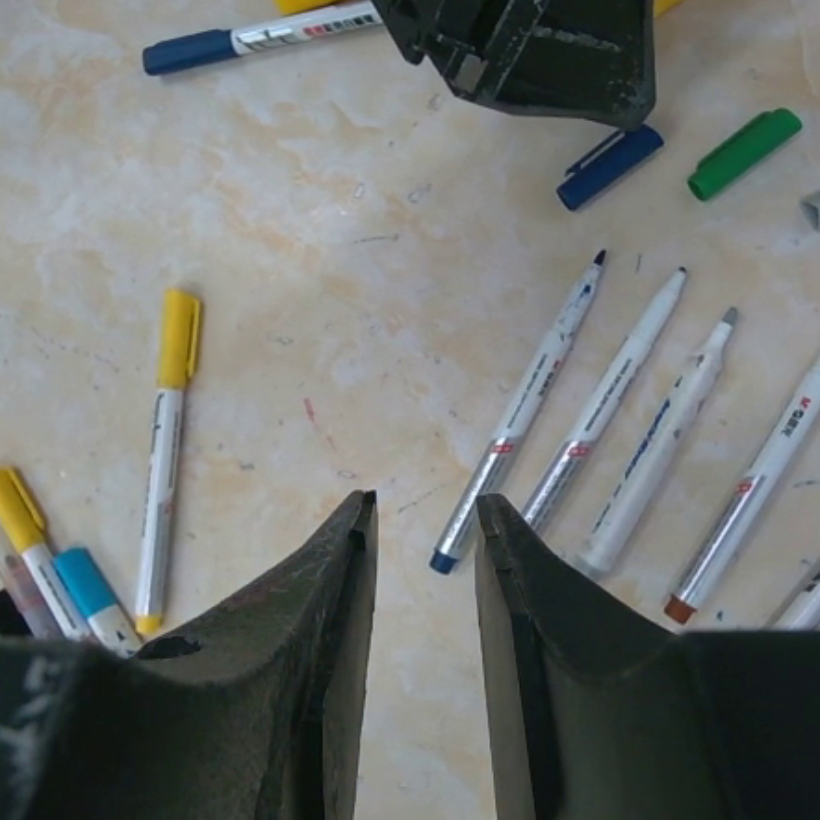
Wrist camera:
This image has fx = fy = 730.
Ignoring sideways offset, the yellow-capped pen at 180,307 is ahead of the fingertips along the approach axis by 0.144 metres.
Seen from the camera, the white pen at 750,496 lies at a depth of 0.253 metres.
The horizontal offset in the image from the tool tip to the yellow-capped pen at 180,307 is 0.106 metres to the left.
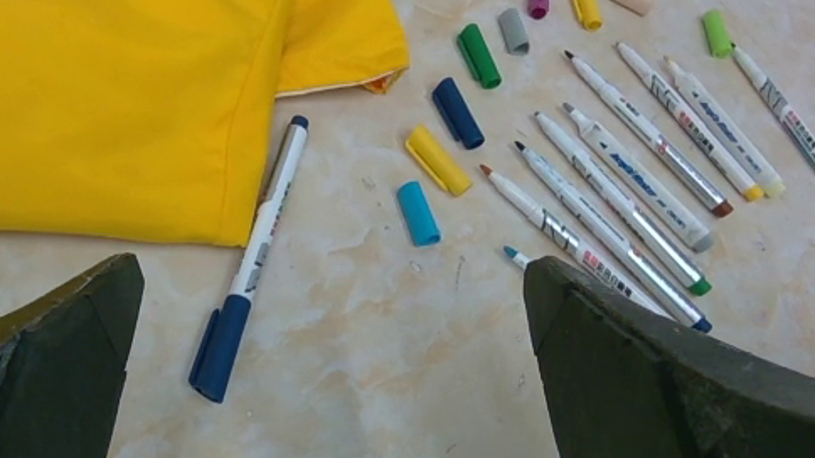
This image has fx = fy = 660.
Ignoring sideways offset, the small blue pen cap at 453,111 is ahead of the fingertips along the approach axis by 0.179 metres.
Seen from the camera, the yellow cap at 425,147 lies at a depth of 0.334 metres.
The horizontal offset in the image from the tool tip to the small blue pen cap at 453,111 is 0.063 metres to the right.
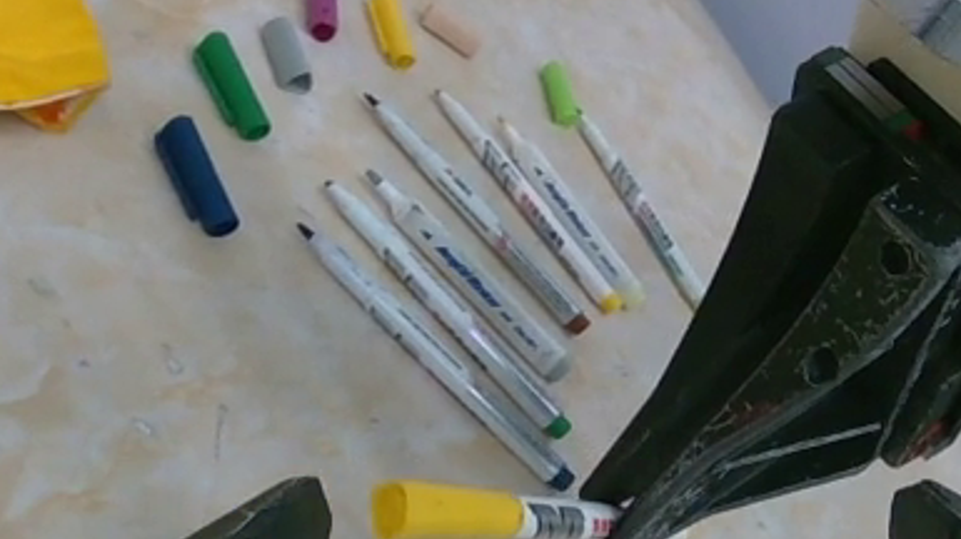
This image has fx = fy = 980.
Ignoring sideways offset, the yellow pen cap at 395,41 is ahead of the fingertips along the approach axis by 0.318 metres.
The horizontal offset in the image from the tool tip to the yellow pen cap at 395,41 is 0.098 metres to the left.
